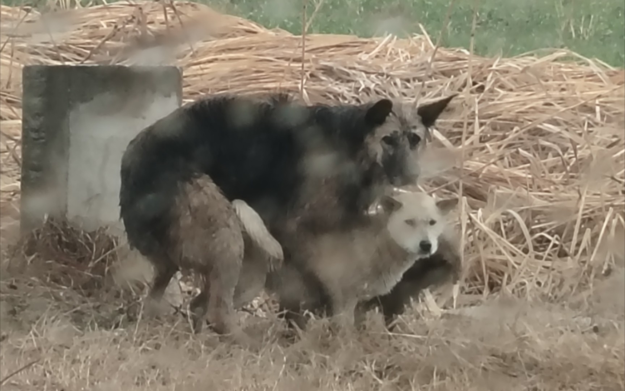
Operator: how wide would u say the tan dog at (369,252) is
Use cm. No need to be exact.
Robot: 20
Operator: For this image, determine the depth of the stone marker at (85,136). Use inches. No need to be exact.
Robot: 144
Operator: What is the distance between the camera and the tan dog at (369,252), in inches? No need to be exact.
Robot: 144
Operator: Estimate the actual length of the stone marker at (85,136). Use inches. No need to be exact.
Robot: 22
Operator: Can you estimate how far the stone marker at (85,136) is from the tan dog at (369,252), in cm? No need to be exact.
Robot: 87
